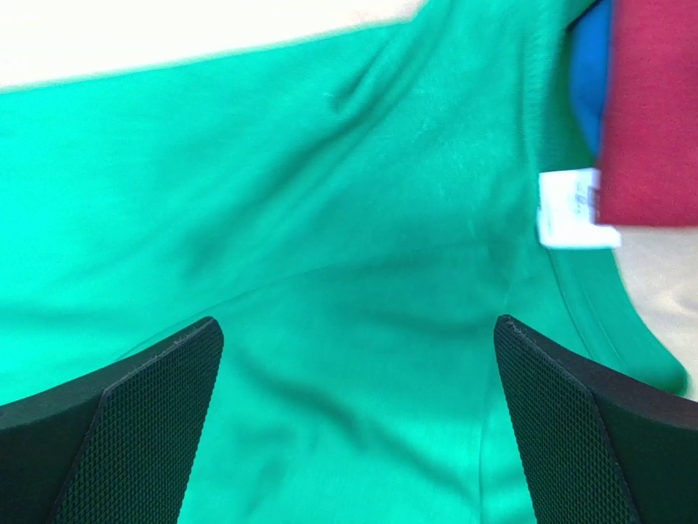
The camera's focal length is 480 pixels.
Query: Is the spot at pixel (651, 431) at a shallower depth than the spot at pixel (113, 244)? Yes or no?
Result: Yes
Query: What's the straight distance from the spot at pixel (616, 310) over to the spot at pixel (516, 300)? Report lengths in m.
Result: 0.045 m
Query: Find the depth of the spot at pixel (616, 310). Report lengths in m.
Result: 0.202 m
